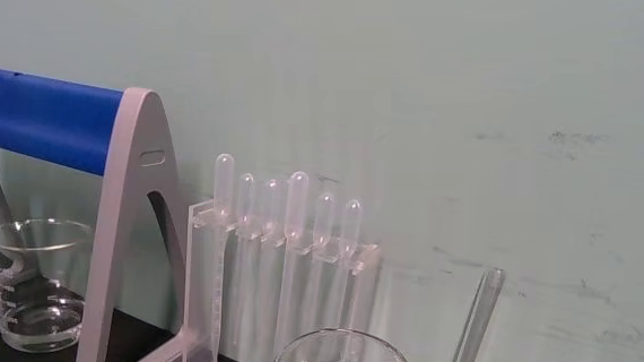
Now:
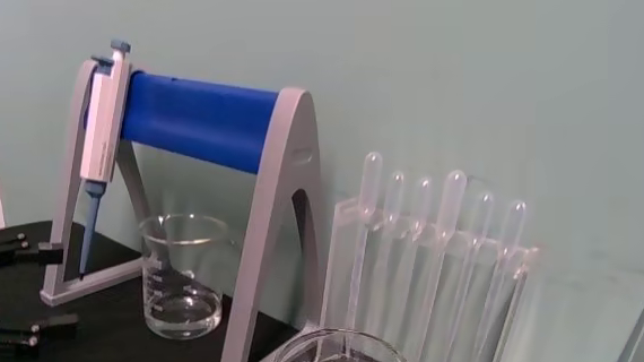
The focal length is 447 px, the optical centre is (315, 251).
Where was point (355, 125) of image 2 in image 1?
[215, 127]
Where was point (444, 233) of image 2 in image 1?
[293, 233]
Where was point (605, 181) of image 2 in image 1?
[434, 182]
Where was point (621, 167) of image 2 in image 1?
[447, 169]
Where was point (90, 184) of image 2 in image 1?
out of view
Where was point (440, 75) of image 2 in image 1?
[289, 79]
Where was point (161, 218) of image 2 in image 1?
[18, 224]
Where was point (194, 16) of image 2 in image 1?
[50, 8]
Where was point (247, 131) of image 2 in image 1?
[93, 131]
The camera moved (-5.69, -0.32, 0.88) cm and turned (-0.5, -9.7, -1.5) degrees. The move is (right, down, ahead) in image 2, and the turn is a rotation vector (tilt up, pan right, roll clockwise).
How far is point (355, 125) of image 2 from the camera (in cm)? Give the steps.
In image 1: (215, 127)
Lens distortion: small
Corrected for the turn = (215, 127) rotated by (0.5, 9.7, 1.5) degrees = (295, 124)
Shift in x = 295 - 355 = -60 px
Pixels from centre = 295 - 315 = -20 px
Depth = (focal length * move right - pixels from centre * move ahead) / shift = (447 * (-5.69) - (-20) * 0.88) / (-60) = (-2543.43 - (-17.6)) / (-60) = -2525.83 / (-60) = 42.1 cm
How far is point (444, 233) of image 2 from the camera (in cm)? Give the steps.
In image 1: (293, 233)
Lens distortion: small
Corrected for the turn = (293, 233) rotated by (0.5, 9.7, 1.5) degrees = (369, 229)
Shift in x = 369 - 444 = -75 px
Pixels from centre = 369 - 315 = 54 px
Depth = (focal length * move right - pixels from centre * move ahead) / shift = (447 * (-5.69) - 54 * 0.88) / (-75) = (-2543.43 - 47.52) / (-75) = -2590.95 / (-75) = 34.5 cm
